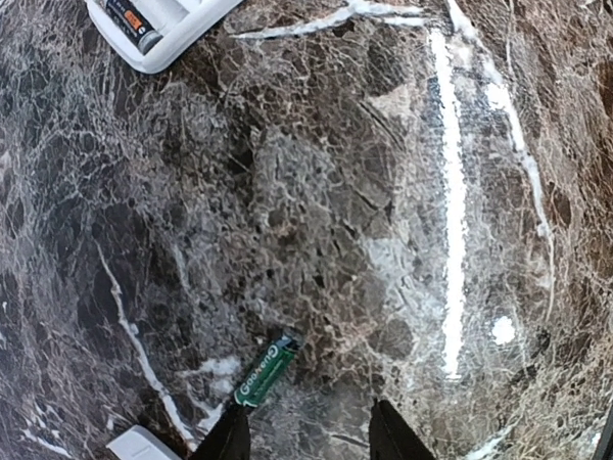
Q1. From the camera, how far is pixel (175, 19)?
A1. 10.4 cm

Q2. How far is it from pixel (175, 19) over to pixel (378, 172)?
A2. 9.1 cm

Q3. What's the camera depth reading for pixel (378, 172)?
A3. 11.7 cm

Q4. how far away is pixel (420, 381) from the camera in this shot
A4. 12.3 cm

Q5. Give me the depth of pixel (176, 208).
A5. 12.1 cm

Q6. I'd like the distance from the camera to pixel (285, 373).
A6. 12.5 cm

